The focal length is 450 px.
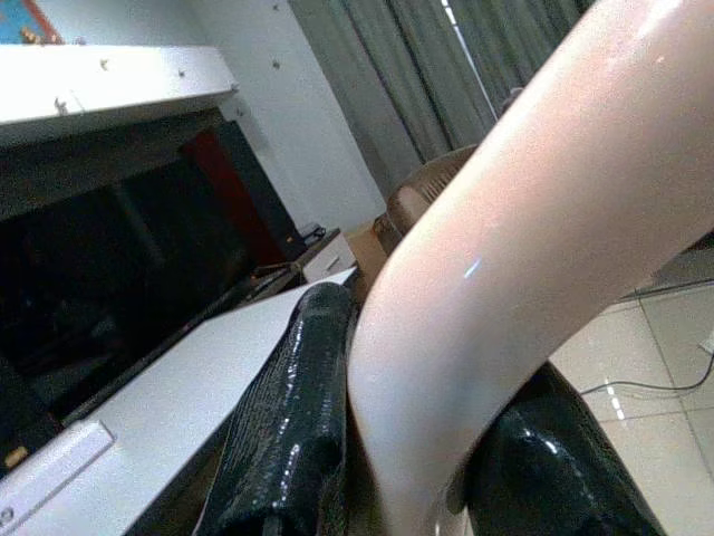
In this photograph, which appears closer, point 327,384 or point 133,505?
point 327,384

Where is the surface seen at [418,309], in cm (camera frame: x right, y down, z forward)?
(0.8, 0.6, 6.1)

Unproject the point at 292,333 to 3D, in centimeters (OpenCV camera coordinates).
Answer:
(-1.0, 1.1, 6.9)

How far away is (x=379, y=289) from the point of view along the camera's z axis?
0.220 ft

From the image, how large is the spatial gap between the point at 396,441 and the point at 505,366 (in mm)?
18

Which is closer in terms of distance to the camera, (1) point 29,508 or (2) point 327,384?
(2) point 327,384

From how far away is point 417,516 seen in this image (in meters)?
0.063

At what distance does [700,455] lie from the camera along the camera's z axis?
93.1 cm

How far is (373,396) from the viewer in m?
0.063

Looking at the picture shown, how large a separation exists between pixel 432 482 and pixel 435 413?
11 mm

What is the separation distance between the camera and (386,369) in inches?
2.46

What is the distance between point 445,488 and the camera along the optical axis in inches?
2.49

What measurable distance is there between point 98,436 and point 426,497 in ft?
3.385

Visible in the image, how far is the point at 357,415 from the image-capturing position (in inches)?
2.48

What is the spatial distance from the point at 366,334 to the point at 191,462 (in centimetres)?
71.3

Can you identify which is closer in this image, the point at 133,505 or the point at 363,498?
the point at 363,498

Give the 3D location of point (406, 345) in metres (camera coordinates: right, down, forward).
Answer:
(0.007, 0.011, 0.061)

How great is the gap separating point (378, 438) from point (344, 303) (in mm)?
23

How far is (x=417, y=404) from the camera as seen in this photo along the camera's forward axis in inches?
2.37

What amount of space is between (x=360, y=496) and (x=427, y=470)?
0.034 feet

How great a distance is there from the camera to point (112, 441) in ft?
2.966
